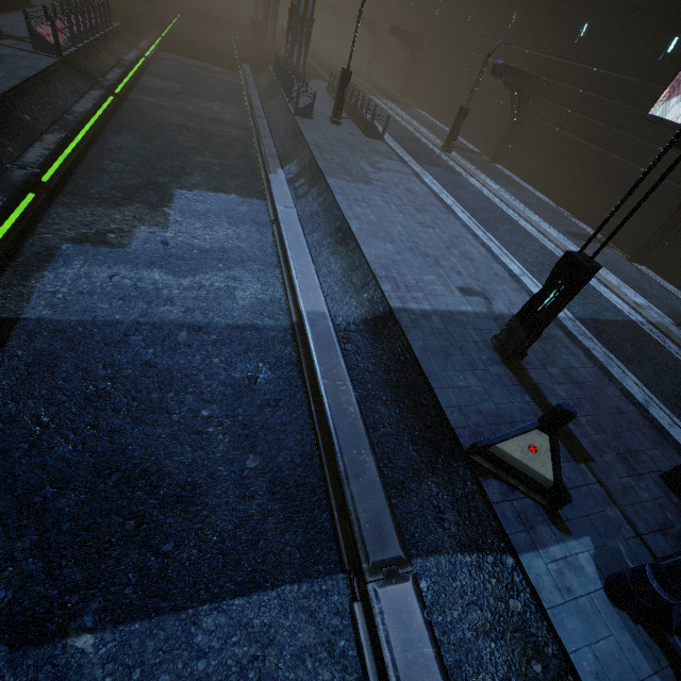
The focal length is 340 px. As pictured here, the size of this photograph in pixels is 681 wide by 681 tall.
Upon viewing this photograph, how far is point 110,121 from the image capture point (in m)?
13.8

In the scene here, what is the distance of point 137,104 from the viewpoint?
52.7 feet

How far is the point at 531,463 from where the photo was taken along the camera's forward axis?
5.23 metres

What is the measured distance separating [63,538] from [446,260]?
10.4 metres

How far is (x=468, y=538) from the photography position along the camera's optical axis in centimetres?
503

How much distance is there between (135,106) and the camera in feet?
51.8

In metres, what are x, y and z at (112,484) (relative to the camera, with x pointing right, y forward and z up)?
(-3.24, 4.83, -2.05)

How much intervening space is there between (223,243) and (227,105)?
15.2 m

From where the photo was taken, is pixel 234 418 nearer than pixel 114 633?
No

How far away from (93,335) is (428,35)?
132ft

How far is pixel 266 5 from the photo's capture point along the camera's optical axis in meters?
36.9

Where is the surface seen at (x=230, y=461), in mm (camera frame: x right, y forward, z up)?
(-1780, 5504, -1952)

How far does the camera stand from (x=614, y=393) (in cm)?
782

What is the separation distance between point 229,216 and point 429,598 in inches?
432

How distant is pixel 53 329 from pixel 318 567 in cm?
628

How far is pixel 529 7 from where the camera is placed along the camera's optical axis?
21.8 metres

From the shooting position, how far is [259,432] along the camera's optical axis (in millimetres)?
5988

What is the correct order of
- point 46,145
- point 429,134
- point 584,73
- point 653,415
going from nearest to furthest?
point 653,415, point 46,145, point 584,73, point 429,134

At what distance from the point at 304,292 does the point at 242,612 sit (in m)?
5.89

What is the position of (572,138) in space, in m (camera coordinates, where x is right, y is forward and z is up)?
(12.82, 18.78, 11.12)

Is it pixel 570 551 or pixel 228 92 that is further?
pixel 228 92

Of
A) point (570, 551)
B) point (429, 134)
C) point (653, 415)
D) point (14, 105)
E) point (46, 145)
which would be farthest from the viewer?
point (429, 134)

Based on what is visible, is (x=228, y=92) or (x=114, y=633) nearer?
(x=114, y=633)
